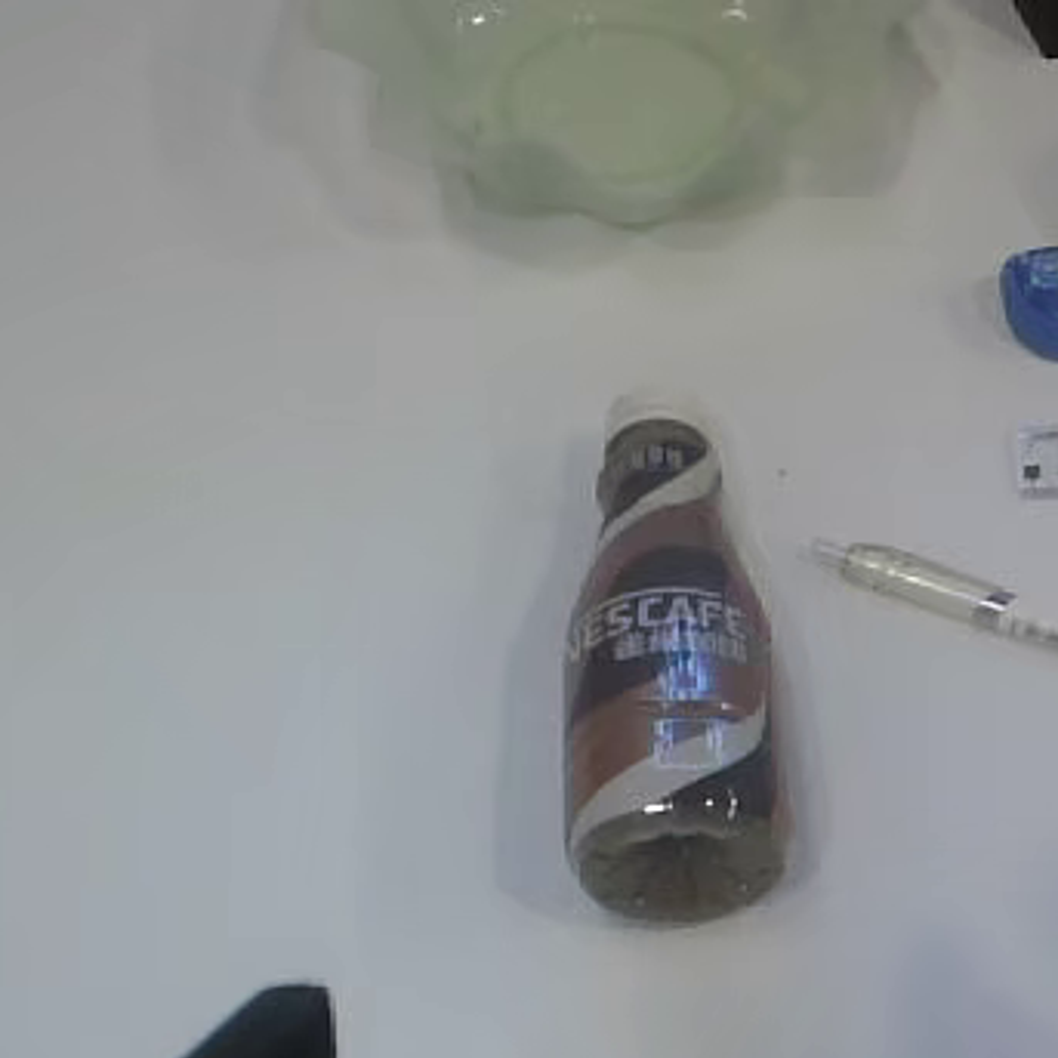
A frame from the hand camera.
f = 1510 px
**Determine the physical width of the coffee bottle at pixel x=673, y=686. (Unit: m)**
0.055 m

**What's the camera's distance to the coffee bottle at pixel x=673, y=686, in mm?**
375 mm

